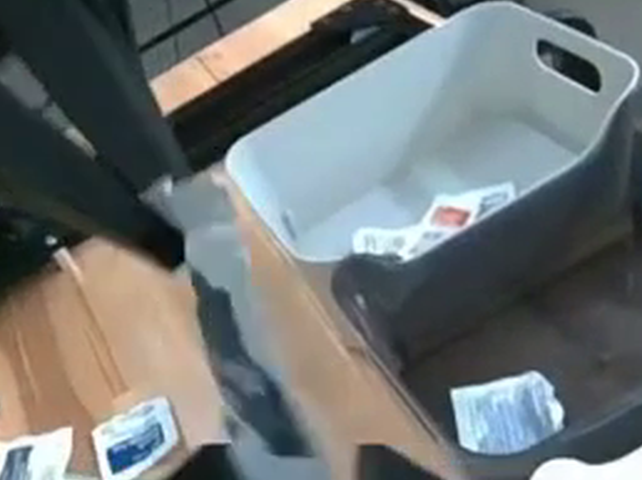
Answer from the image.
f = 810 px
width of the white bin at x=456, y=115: 9.6 centimetres
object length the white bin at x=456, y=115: 20.7 centimetres
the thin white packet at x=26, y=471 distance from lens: 47.7 centimetres
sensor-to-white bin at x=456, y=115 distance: 51.4 centimetres
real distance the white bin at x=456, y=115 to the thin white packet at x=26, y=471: 34.8 centimetres
